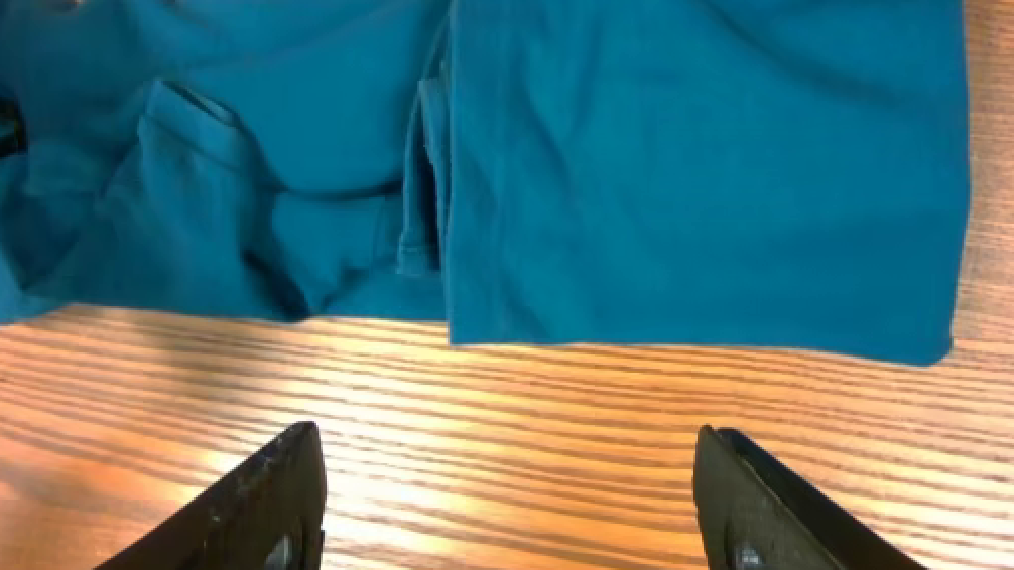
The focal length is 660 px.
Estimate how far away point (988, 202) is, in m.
0.27
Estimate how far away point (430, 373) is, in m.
0.32
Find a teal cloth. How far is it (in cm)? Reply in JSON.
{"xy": [613, 144], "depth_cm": 25.2}
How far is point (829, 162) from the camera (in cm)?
23.7
